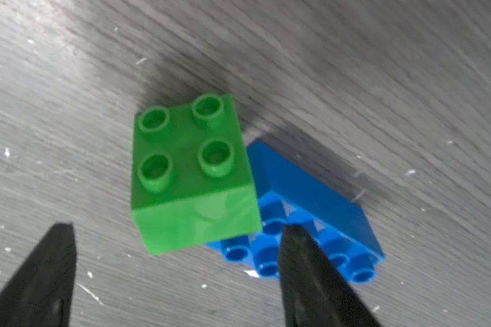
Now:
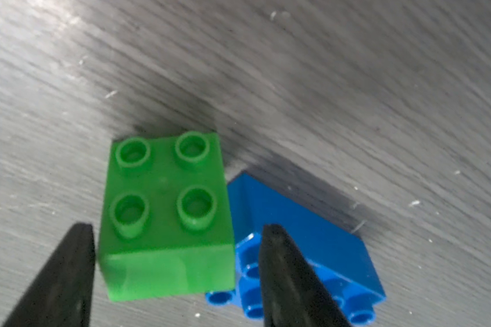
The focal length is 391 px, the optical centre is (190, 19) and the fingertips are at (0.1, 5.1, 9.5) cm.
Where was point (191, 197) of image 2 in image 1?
[210, 150]
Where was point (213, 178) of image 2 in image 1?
[230, 131]
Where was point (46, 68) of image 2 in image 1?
[83, 34]
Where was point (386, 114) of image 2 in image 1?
[389, 84]
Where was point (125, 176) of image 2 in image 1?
[149, 140]
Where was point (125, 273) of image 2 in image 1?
[150, 227]
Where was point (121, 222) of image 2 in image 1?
[148, 179]
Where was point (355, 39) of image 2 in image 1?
[366, 12]
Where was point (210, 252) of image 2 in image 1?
[230, 196]
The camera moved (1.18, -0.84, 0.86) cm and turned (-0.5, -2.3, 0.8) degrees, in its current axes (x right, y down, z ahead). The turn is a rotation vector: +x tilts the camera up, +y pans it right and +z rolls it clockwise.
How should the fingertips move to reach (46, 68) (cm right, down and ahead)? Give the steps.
Same point in image 1: (83, 34)
Lens distortion: small
With the camera's turn undone = (83, 34) rotated by (0.5, 2.3, -0.8) degrees = (100, 32)
Parallax in x = 100 − 46 = 54 px
Pixels from centre = 100 − 190 = -90 px
Depth = (focal length × move right − pixels from centre × move ahead) ÷ parallax = (391 × 1.18 − (-90) × 0.86) ÷ 54 = (461.38 − (-77.4)) ÷ 54 = 538.78 ÷ 54 = 10.0 cm
Right of the camera = (x − centre x) × depth ÷ focal length = (46 − 190) × 10.0 ÷ 391 = -3.7 cm
Down from the camera = (y − centre y) × depth ÷ focal length = (68 − 19) × 10.0 ÷ 391 = 1.3 cm
Offset = (right, down, depth) − fingertips = (-3.7, 1.3, 10.0) − (0.1, 5.1, 9.5) = (-3.8, -3.8, 0.5) cm
Between the fingers? no
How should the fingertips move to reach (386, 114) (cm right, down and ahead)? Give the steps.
Same point in image 1: (389, 84)
Lens distortion: small
With the camera's turn undone = (389, 84) rotated by (0.5, 2.3, -0.8) degrees = (410, 79)
Parallax in y = 79 − 114 = -35 px
Pixels from centre = 79 − 19 = 60 px
Depth = (focal length × move down − pixels from centre × move ahead) ÷ parallax = (391 × (-0.84) − 60 × 0.86) ÷ (-35) = (-328.44 − 51.6) ÷ (-35) = -380.04 ÷ (-35) = 10.9 cm
Right of the camera ≈ 5.5 cm
Down from the camera ≈ 2.5 cm
Offset = (right, down, depth) − fingertips = (5.5, 2.5, 10.9) − (0.1, 5.1, 9.5) = (5.4, -2.6, 1.4) cm
Between the fingers? no
